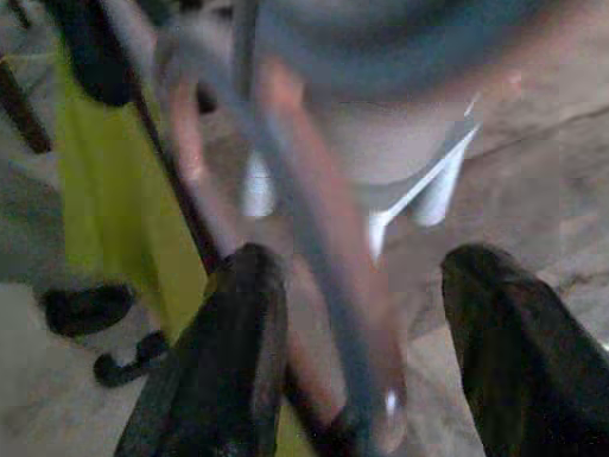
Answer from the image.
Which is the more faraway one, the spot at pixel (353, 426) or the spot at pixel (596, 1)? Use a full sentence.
Out of the spot at pixel (353, 426) and the spot at pixel (596, 1), the one further from the camera is the spot at pixel (353, 426).
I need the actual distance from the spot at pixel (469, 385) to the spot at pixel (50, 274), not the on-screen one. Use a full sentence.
The 3D distance between the spot at pixel (469, 385) and the spot at pixel (50, 274) comes to 44.4 centimeters.
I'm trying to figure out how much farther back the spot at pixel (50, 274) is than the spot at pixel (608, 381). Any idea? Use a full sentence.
Measured from the camera, the spot at pixel (50, 274) sits behind the spot at pixel (608, 381) by 38.5 centimeters.
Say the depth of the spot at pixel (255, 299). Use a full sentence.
The camera sees the spot at pixel (255, 299) at a depth of 7.8 centimeters.
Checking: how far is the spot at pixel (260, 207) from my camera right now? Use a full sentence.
Seen from the camera, the spot at pixel (260, 207) lies at a depth of 94.4 centimeters.
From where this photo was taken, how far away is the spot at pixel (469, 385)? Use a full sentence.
The spot at pixel (469, 385) is at a depth of 8.2 centimeters.
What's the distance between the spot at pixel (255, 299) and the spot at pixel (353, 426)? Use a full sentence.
The straight-line distance between the spot at pixel (255, 299) and the spot at pixel (353, 426) is 3.0 centimeters.
